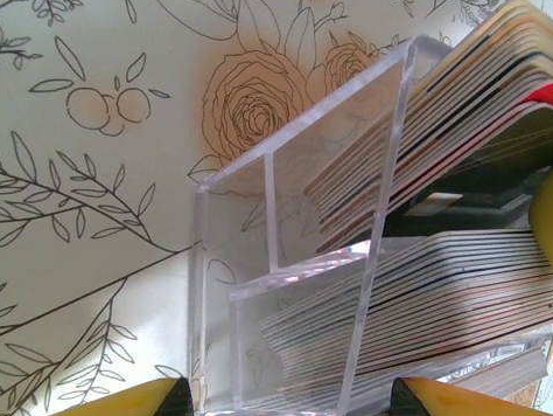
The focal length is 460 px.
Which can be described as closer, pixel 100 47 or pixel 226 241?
pixel 100 47

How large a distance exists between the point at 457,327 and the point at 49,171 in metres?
0.088

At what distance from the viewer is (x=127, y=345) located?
0.356 ft

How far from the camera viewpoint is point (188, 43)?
117 mm

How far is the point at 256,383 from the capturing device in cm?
11.4

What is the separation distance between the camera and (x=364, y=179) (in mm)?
88

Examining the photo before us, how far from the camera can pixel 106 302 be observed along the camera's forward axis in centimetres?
10.5

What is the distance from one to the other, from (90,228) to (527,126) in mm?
90

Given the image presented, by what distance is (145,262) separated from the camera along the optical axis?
11.1cm

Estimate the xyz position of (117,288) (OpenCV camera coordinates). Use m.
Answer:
(-0.038, 0.019, 0.107)

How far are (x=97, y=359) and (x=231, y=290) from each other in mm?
37

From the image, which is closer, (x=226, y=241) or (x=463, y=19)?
(x=226, y=241)

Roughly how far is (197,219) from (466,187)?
0.066 m

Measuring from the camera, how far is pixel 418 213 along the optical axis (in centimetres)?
8.9

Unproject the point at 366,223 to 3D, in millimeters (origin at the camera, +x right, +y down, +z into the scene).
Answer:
(17, 3, 85)

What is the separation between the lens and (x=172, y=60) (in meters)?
0.115

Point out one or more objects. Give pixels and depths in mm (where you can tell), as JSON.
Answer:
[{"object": "credit cards", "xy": [453, 104], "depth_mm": 76}, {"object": "clear rack", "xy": [254, 291]}]

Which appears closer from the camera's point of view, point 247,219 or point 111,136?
point 111,136
